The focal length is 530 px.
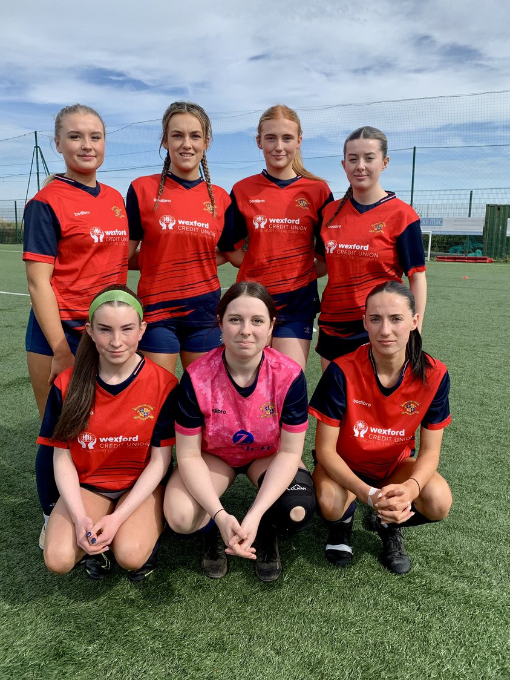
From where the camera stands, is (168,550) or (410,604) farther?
(168,550)

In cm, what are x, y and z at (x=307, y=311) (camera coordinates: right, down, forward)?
(30, -16, 302)

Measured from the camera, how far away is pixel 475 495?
2.94 metres

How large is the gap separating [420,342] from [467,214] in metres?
18.7

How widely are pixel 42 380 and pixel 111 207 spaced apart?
0.92 metres

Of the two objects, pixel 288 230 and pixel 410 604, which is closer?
pixel 410 604

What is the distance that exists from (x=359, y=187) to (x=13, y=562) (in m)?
2.39

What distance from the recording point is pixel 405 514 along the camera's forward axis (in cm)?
218

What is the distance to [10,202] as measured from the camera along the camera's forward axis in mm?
28277

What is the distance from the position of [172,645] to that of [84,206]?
1874mm

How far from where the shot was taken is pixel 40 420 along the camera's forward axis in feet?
12.7

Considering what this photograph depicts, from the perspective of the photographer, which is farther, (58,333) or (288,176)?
(288,176)

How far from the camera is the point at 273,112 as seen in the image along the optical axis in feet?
9.18

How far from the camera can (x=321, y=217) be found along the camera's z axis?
297 centimetres

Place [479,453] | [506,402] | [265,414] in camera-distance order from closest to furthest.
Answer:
[265,414], [479,453], [506,402]

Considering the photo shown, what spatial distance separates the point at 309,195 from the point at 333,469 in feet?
4.91

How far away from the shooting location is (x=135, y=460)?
2361 mm

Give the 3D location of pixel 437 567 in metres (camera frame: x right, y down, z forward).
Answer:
(0.80, 0.99, 2.35)

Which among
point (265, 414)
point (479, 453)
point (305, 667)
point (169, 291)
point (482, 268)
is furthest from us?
point (482, 268)

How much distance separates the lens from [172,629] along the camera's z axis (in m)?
1.97

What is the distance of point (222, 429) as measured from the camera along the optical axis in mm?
2305

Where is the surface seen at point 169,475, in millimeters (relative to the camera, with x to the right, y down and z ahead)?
(-404, 639, 2519)

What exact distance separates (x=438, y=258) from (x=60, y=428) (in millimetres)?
19166
